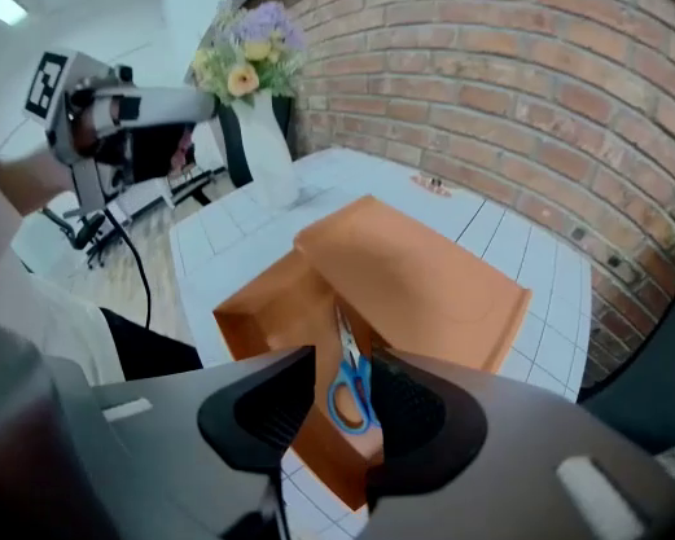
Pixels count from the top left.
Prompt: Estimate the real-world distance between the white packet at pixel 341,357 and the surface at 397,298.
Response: I don't see the white packet anywhere in the frame.

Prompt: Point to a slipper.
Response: There isn't a slipper in this view.

Prompt: box visible? Yes or no?
Response: yes

Prompt: What distance separates the scissors from the camera?
Response: 7.4 inches

